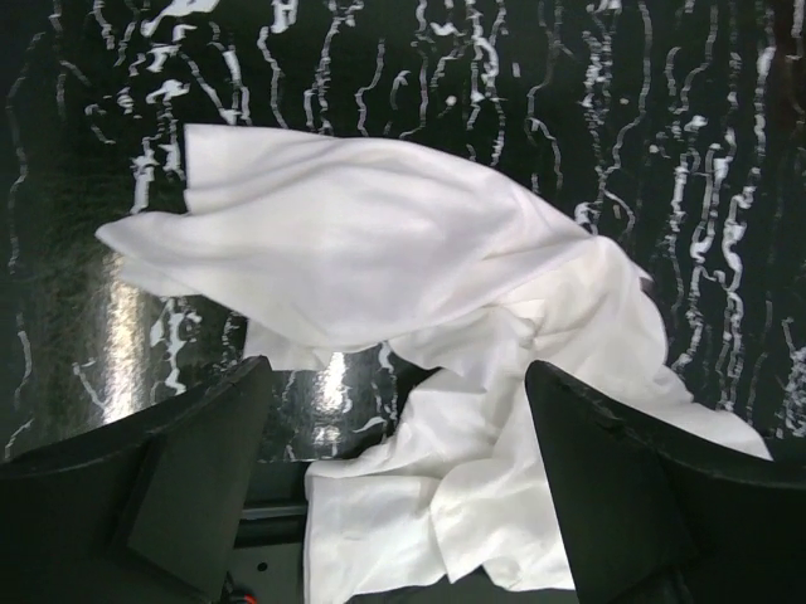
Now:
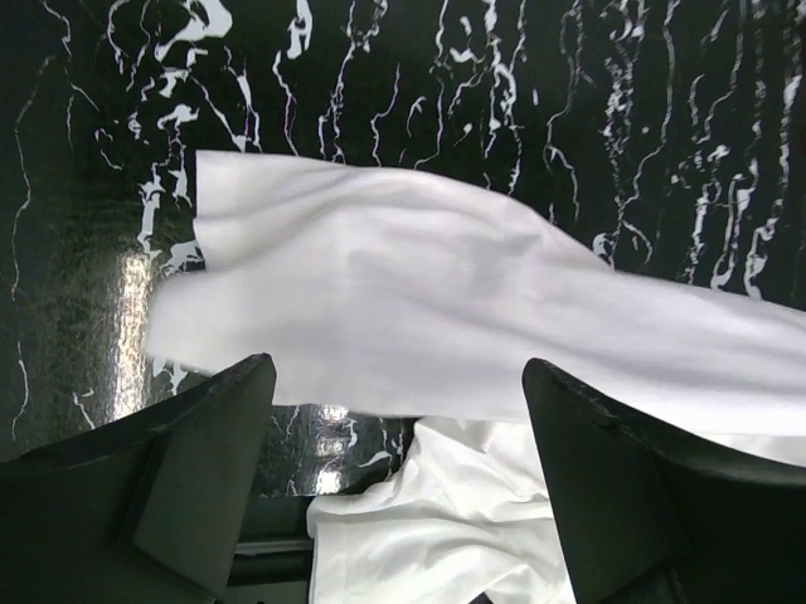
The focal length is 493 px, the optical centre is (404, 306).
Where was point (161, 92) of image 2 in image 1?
[149, 68]
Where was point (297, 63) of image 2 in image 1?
[283, 38]
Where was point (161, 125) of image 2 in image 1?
[151, 100]
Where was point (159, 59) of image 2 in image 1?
[146, 35]
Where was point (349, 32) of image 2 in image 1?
[333, 7]
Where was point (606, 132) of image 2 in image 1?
[585, 103]
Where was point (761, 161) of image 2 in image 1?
[737, 131]
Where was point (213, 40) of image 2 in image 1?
[200, 16]
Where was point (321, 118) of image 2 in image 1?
[307, 92]
